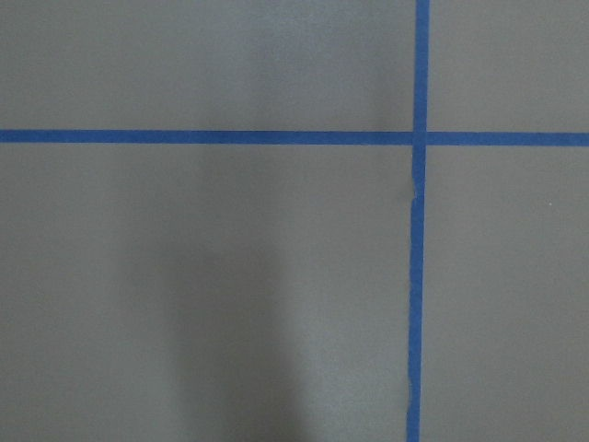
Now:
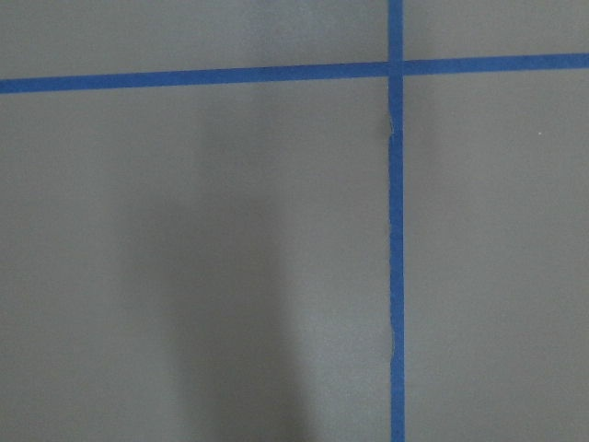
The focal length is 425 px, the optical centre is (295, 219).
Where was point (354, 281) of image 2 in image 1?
[374, 334]
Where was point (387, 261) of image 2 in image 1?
[406, 316]
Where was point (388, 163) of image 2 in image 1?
[410, 225]
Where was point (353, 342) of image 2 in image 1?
[371, 392]
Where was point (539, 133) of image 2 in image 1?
[549, 203]
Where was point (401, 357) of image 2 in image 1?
[416, 409]
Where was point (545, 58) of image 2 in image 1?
[556, 136]
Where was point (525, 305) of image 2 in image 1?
[534, 362]
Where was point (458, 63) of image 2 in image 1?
[477, 136]
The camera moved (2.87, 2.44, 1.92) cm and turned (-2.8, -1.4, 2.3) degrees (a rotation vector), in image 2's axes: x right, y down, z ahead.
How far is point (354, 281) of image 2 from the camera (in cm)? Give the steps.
Match in image 1: (374, 334)
Lens distortion: small
Corrected for the turn = (374, 334) rotated by (2.8, 1.4, -2.3) degrees = (388, 309)
Disparity in x = 388 - 354 = 34 px
Pixels from centre = 388 - 295 = 93 px
Depth = (focal length · move right - pixels from centre · move ahead) / disparity = (425 · 2.87 - 93 · 1.92) / 34 = (1219.75 - 178.56) / 34 = 1041.19 / 34 = 30.6 cm
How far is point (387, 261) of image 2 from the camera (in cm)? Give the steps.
Match in image 1: (406, 316)
Lens distortion: small
Corrected for the turn = (406, 316) rotated by (2.8, 1.4, -2.3) degrees = (419, 290)
Disparity in x = 419 - 387 = 32 px
Pixels from centre = 419 - 295 = 124 px
Depth = (focal length · move right - pixels from centre · move ahead) / disparity = (425 · 2.87 - 124 · 1.92) / 32 = (1219.75 - 238.08) / 32 = 981.67 / 32 = 30.7 cm
